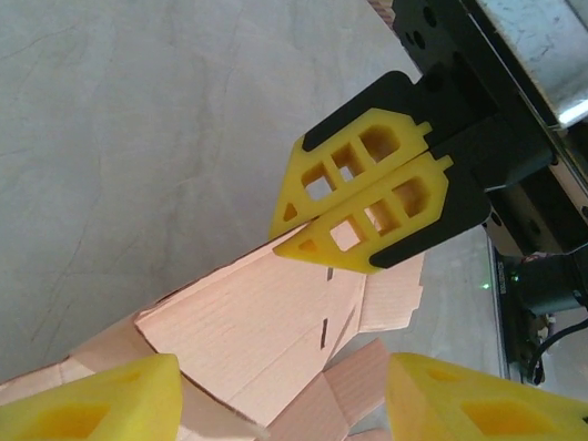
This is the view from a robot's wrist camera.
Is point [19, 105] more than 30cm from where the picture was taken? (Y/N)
N
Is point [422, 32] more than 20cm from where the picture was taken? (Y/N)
N
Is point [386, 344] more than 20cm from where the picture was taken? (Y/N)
Y
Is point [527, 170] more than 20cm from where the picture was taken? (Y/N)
N
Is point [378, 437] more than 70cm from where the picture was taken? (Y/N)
N
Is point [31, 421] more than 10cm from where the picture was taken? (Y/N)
N
